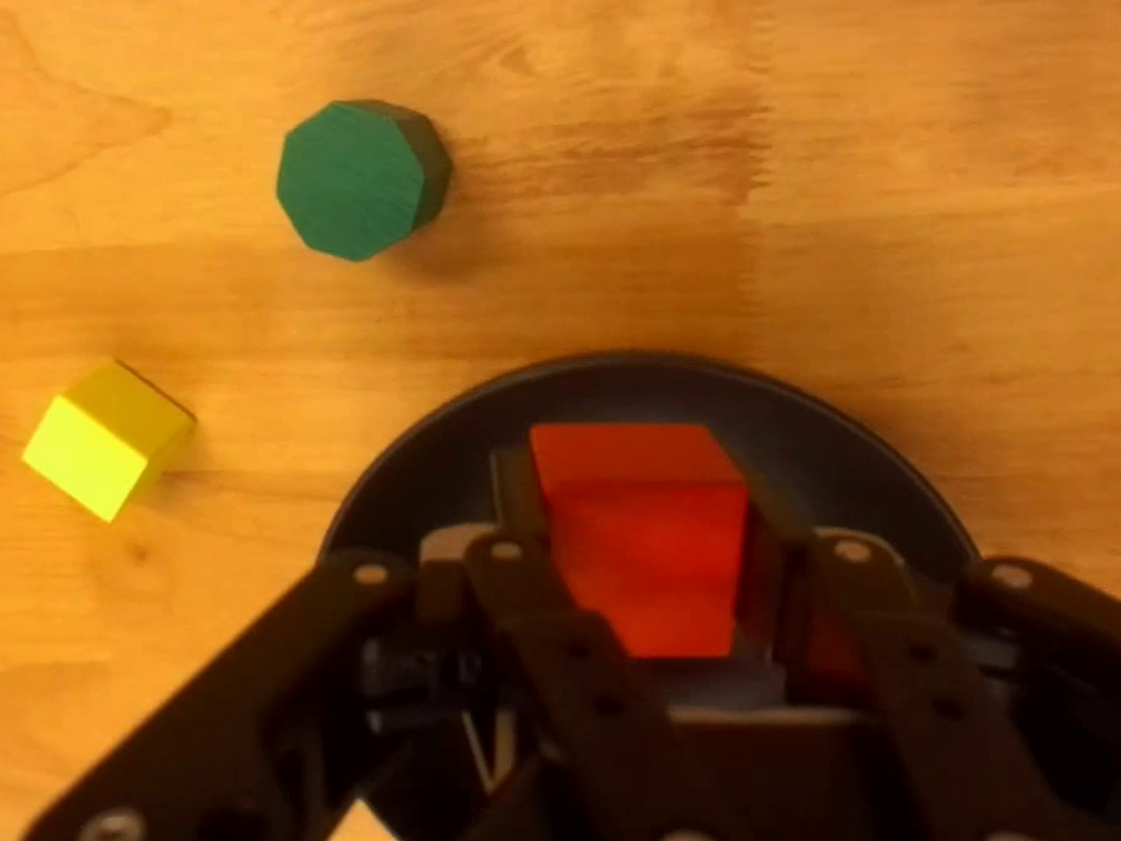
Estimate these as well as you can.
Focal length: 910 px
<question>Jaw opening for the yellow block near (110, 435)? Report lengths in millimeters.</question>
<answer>38 mm</answer>
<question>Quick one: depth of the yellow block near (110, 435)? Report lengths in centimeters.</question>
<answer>27.9 cm</answer>
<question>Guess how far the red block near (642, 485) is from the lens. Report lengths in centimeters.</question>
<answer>14.7 cm</answer>
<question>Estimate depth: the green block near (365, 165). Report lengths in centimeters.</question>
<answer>22.6 cm</answer>
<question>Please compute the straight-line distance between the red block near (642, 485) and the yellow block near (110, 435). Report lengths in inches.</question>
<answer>7.4 in</answer>
